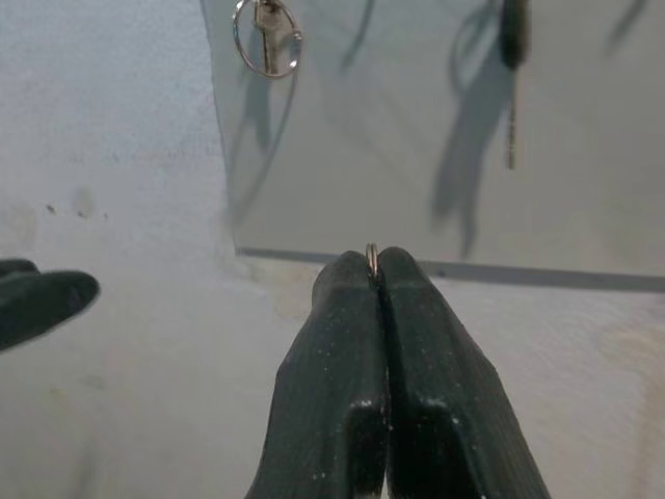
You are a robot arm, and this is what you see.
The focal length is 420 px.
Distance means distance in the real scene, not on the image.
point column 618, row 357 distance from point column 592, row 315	3 cm
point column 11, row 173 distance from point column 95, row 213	9 cm
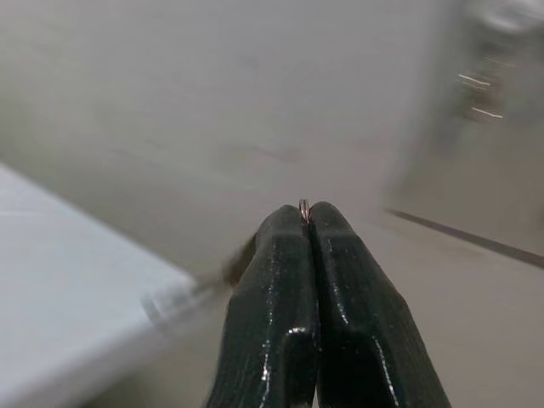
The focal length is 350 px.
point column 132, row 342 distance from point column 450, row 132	38 cm
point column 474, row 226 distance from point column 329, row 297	32 cm
